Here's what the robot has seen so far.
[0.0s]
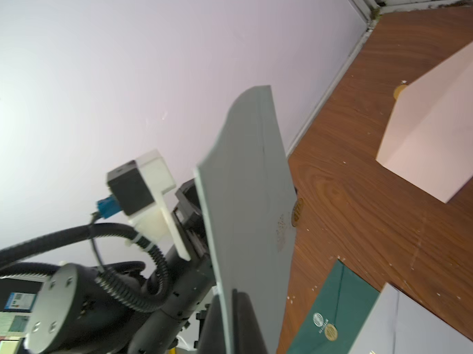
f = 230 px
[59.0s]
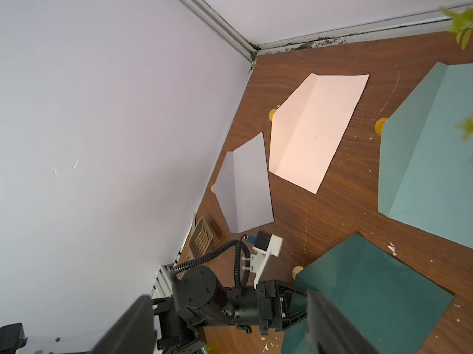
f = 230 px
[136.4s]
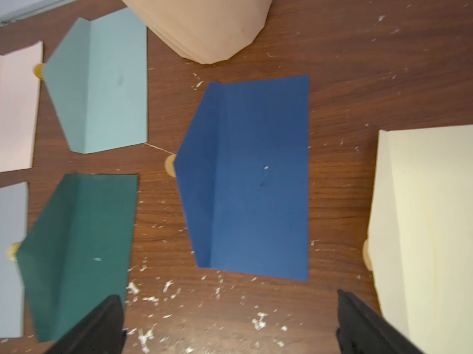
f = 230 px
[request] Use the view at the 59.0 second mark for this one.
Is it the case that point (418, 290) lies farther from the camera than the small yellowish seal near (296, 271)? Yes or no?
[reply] no
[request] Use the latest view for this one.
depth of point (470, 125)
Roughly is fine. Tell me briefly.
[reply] Approximately 268 mm.
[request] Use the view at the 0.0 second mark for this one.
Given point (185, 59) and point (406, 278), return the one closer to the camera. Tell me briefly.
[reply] Point (406, 278) sits closer.
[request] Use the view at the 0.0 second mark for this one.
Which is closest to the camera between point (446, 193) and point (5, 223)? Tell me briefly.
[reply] Point (446, 193), it seems.
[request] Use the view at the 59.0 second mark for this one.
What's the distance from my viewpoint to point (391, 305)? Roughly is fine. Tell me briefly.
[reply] The depth is 327 mm.
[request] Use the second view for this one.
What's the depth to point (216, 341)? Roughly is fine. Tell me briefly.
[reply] I'd estimate 507 mm.
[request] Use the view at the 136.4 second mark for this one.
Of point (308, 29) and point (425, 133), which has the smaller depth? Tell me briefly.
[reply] Point (425, 133).
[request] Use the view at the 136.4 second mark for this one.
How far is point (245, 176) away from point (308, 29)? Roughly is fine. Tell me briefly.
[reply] approx 205 mm
